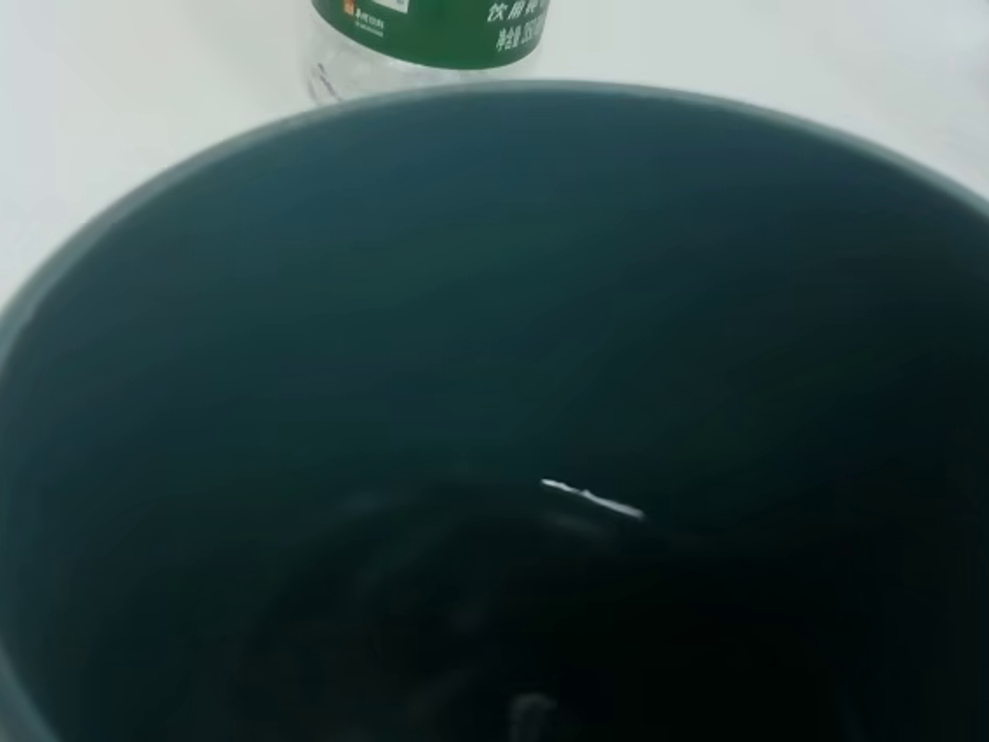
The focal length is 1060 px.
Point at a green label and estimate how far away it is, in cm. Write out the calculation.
Pixel: (434, 33)
Endpoints: (347, 34), (540, 34)
Span in the image = 540 - 347 = 193 px
Real span ≈ 5.0 cm
Distance = focal length × real span / span in the image = 1060 × 5.0 / 193 = 27.5 cm
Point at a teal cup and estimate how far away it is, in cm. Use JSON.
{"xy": [742, 448], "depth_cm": 14.5}
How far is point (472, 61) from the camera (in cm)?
27.7
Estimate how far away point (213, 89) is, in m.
0.297
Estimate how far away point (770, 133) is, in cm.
11.4
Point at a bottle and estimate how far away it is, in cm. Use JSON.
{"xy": [371, 44], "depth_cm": 27.7}
